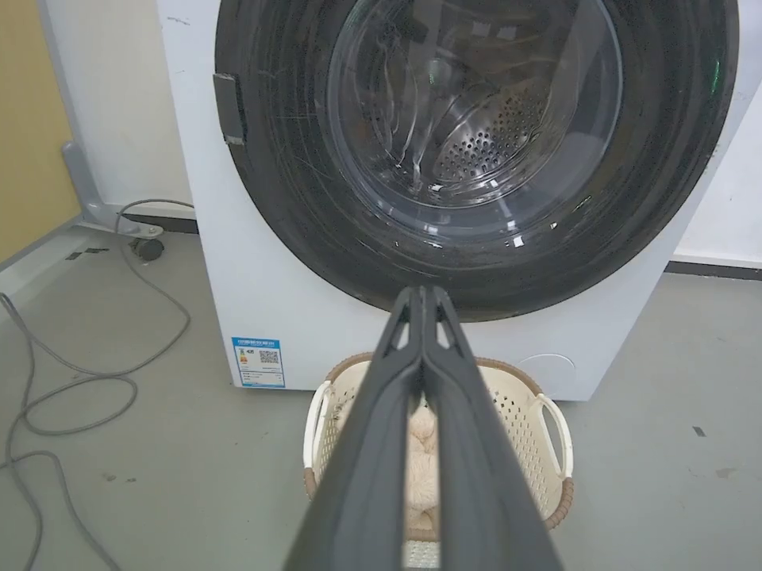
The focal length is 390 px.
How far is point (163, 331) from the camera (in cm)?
75.5
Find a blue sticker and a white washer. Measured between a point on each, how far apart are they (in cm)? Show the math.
Blue sticker: at (255, 351), depth ≈ 58.4 cm
White washer: at (587, 88), depth ≈ 42.8 cm
Gap across the image ≈ 54.7 cm
Depth gap = 58.4 - 42.8 = 15.6 cm
Total distance = sqrt(gap across the image^2 + depth gap^2) = sqrt(54.7^2 + 15.6^2) = 56.9 cm
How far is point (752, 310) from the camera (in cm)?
107.5
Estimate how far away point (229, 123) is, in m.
0.366
